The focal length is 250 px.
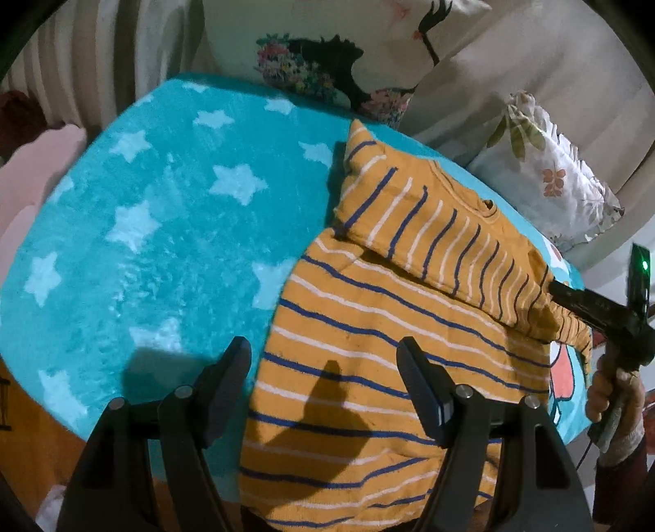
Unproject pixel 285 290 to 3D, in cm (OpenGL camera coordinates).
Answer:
(-2.8, -1.3, -18.7)

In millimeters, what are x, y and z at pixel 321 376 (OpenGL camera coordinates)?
(-1, -72, -166)

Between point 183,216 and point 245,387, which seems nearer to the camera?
point 245,387

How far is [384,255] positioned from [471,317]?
0.414 feet

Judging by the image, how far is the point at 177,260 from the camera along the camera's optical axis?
0.174m

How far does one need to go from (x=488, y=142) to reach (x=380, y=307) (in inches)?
15.75

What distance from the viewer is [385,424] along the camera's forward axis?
160 millimetres

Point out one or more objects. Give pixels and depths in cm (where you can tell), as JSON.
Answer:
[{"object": "striped sweater", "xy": [369, 327], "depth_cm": 19.4}, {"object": "leaf-patterned pillow", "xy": [545, 176]}, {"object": "teal star blanket", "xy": [156, 229], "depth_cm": 17.7}]

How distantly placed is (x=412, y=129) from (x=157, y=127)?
43.7 centimetres

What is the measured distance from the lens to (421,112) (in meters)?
0.377

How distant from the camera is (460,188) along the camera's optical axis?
1.084 feet

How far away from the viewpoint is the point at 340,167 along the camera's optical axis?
27.9cm

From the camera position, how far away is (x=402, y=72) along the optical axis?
253mm

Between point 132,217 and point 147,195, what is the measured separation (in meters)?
0.026

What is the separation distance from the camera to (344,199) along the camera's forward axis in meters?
0.225

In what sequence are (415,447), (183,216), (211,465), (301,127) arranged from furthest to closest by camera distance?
1. (301,127)
2. (183,216)
3. (415,447)
4. (211,465)

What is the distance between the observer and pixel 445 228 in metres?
0.236

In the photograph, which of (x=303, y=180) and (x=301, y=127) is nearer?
(x=303, y=180)
